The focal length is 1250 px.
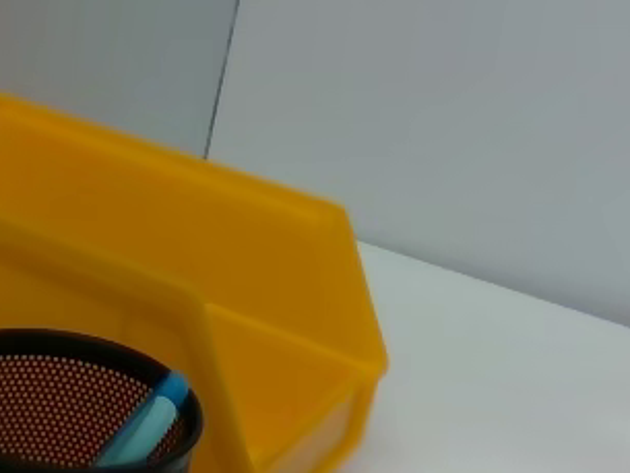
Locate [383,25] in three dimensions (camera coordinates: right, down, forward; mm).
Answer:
(46, -143, 860)

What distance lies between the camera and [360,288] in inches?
21.07

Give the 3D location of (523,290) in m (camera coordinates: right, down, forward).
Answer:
(0.141, 0.036, 0.887)

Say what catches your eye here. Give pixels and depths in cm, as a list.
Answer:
- yellow bin (77,277): 42.6 cm

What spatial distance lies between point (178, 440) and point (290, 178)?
1.835 feet

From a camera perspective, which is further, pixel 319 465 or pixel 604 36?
pixel 604 36

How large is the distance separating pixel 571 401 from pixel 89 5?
339mm

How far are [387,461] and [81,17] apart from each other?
281 mm

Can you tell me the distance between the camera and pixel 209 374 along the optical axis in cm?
41.1

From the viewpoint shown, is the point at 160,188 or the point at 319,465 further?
the point at 160,188

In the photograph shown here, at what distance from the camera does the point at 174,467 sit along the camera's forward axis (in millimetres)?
336

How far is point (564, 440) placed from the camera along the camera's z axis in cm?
66.4

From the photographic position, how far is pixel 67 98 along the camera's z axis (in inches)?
26.80

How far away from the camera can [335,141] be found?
35.16 inches

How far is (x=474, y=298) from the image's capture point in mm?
839

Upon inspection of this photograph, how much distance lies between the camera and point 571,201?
0.860m

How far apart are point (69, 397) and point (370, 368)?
17.2cm

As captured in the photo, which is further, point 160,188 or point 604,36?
point 604,36
